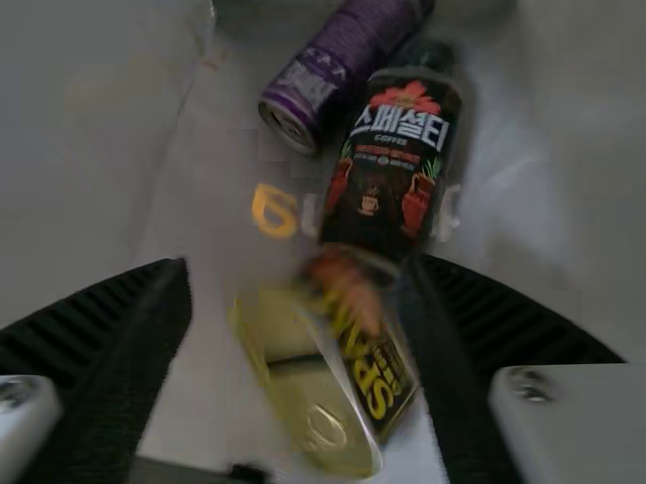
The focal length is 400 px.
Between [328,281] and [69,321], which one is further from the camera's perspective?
[328,281]

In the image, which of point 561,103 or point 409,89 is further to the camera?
point 561,103

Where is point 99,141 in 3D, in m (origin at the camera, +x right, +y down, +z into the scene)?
(-0.189, -0.084, 0.332)

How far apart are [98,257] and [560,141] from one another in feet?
1.12

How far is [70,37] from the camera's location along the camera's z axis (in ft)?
1.26

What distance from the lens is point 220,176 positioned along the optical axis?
304 mm

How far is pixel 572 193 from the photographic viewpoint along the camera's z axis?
0.835 feet

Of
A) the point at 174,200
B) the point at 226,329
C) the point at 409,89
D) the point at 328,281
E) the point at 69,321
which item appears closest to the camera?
the point at 69,321

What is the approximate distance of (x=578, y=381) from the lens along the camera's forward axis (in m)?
0.06

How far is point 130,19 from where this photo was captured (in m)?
0.38

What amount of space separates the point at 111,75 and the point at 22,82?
9.6 centimetres

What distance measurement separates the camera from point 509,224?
0.836 ft

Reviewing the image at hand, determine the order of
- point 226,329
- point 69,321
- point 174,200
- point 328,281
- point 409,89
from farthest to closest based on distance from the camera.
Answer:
point 174,200 → point 226,329 → point 409,89 → point 328,281 → point 69,321

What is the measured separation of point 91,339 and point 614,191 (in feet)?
0.96

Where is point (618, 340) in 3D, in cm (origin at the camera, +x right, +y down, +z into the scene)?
(16.6, 5.6, 22.1)

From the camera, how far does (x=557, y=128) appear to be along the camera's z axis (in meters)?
0.27

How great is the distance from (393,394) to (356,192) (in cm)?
10.2

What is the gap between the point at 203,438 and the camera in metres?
0.24

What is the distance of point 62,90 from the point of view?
361 millimetres

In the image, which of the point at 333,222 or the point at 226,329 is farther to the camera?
the point at 226,329

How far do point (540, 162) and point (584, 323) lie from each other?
0.354ft

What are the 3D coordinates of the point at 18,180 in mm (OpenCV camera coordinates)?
(-260, -51, 334)

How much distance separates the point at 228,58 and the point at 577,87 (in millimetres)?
275
